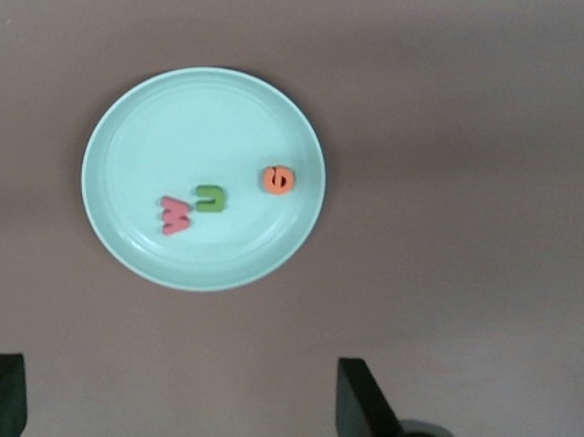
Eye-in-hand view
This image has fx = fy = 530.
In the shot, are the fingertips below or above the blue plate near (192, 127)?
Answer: below
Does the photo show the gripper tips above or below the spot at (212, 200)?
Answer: below
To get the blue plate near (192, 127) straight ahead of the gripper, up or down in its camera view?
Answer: up
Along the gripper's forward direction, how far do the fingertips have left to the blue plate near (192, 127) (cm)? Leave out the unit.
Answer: 28.0
